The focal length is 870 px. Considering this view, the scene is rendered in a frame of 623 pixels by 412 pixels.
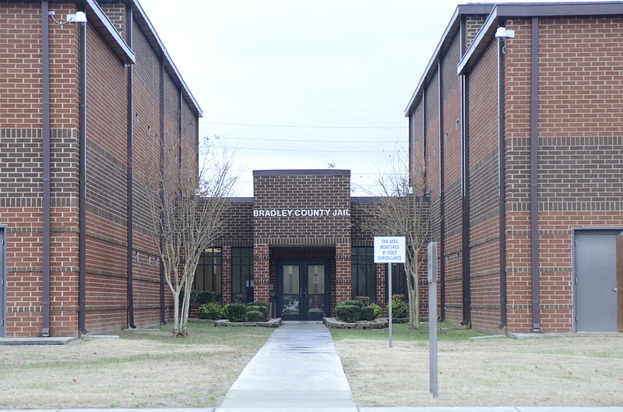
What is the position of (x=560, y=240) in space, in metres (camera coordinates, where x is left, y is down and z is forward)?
(-5.99, 0.82, 20.94)

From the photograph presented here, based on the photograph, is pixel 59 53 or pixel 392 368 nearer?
pixel 392 368

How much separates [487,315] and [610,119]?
6133 mm

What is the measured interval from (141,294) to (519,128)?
13.1 meters

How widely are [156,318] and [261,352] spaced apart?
40.8 ft

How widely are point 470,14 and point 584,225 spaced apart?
929cm

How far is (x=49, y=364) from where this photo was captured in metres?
15.2

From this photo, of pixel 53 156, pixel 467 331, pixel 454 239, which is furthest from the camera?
pixel 454 239

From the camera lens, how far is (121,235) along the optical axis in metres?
24.8

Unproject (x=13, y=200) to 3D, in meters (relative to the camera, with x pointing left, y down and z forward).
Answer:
(6.72, -0.12, 19.62)

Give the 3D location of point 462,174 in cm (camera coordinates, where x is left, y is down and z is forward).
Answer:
(-478, -99, 2761)

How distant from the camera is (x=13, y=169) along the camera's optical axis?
64.6ft

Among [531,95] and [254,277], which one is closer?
[531,95]

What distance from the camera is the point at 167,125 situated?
3275 cm

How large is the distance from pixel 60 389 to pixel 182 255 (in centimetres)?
2296

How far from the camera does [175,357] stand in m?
16.5

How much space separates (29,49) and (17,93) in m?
1.06

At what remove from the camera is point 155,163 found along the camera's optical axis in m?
25.5

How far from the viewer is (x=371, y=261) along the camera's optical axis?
35625 millimetres

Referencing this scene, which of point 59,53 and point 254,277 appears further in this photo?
point 254,277

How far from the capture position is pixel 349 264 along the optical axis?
3334 cm

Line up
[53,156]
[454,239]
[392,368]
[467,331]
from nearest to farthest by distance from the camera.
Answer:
[392,368] → [53,156] → [467,331] → [454,239]

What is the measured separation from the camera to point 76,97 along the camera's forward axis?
1995 cm
